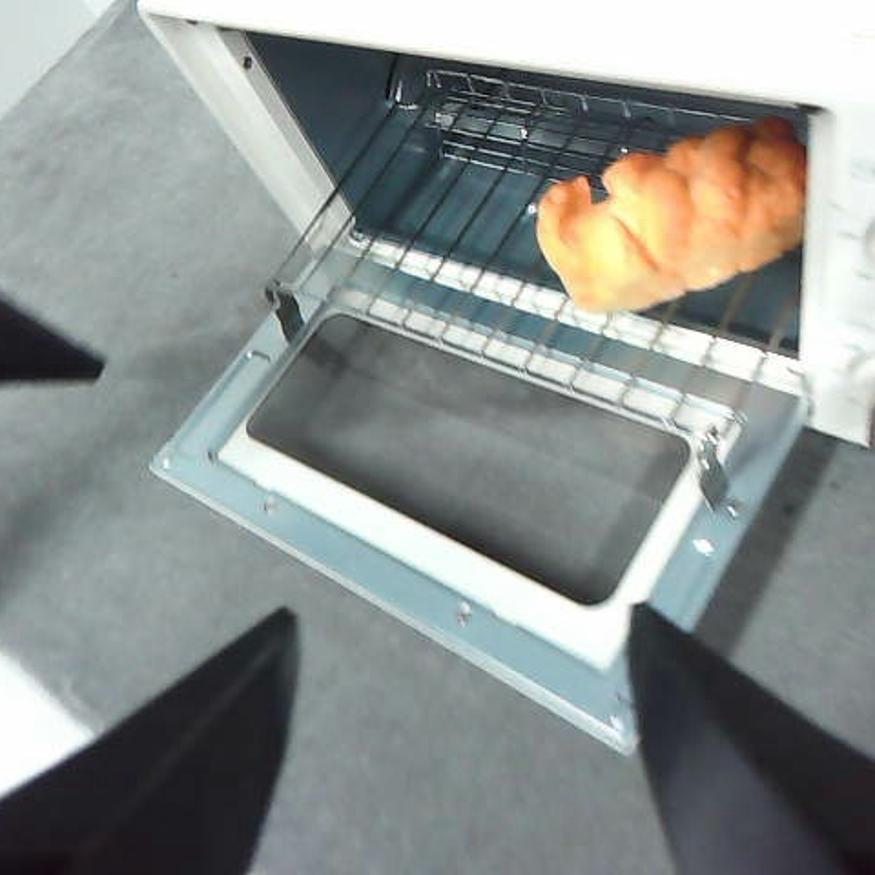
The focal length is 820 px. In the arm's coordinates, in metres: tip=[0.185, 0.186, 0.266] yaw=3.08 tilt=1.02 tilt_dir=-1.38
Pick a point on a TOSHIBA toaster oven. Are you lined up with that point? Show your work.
TOSHIBA toaster oven: at (513, 465)
Going straight down, the gripper lands at: (697, 857)
Error right in the image ≈ -0.063 m
Error up in the image ≈ 0.180 m
Image right, in the arm's axes = (cos(yaw), sin(yaw)) = (cos(3.08), sin(3.08)) = (-0.998, 0.062)
Image up, in the arm's axes = (-sin(yaw), cos(yaw)) = (-0.062, -0.998)
Move = error right × image right + error up × image up = -0.063 × (-0.998, 0.062) + 0.180 × (-0.062, -0.998) = (0.052, -0.184) m
Goal = tip + move = (0.185, 0.186) + (0.052, -0.184) = (0.237, 0.002) m
Distance to move = √(0.052² + (-0.184)²) = 0.191 m
Lined up (within 0.02 m)? 0.191 ≥ 0.02, so no
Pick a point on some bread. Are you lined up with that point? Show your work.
Bread: at (700, 214)
Going straight down, the gripper lands at: (697, 857)
Error right in the image ≈ 0.050 m
Error up in the image ≈ 0.202 m
Image right, in the arm's axes = (cos(yaw), sin(yaw)) = (cos(3.08), sin(3.08)) = (-0.998, 0.062)
Image up, in the arm's axes = (-sin(yaw), cos(yaw)) = (-0.062, -0.998)
Move = error right × image right + error up × image up = 0.050 × (-0.998, 0.062) + 0.202 × (-0.062, -0.998) = (-0.062, -0.198) m
Goal = tip + move = (0.185, 0.186) + (-0.062, -0.198) = (0.123, -0.012) m
Distance to move = √((-0.062)² + (-0.198)²) = 0.207 m
Lined up (within 0.02 m)? 0.207 ≥ 0.02, so no
